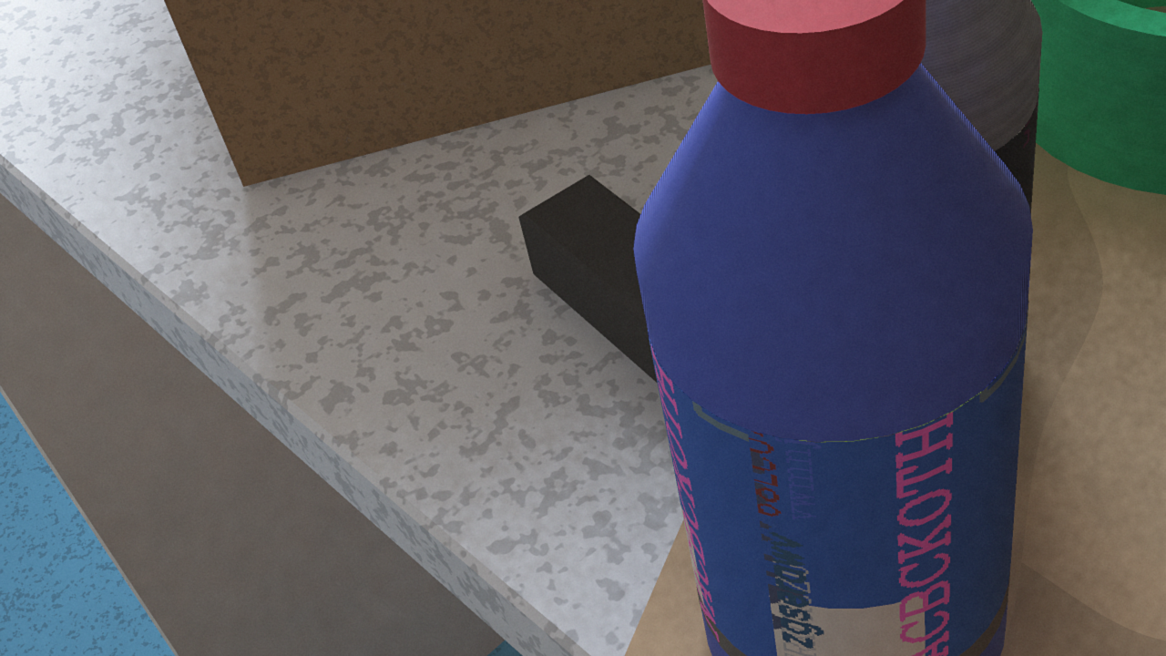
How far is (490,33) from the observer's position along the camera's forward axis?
0.426 meters

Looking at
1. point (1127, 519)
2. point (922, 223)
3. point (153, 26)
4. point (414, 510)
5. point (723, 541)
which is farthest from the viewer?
point (153, 26)

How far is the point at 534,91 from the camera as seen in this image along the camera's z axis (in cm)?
44.3

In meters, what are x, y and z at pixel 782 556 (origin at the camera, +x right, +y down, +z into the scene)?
(0.033, 0.038, 0.246)

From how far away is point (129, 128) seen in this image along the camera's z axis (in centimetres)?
47.8

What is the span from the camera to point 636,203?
0.410 metres

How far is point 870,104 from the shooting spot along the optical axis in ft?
0.656

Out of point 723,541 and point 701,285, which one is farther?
point 723,541

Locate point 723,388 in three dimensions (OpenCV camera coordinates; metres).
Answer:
(0.021, 0.009, 0.222)

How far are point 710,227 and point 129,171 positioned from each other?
0.297m

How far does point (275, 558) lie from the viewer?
41.60 inches

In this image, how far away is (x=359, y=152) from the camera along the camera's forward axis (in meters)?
0.445

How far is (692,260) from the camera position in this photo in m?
0.217

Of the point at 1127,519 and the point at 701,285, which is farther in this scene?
the point at 1127,519

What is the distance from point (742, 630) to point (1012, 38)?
12.0 cm

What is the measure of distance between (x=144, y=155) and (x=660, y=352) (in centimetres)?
28.3

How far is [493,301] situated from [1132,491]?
166mm
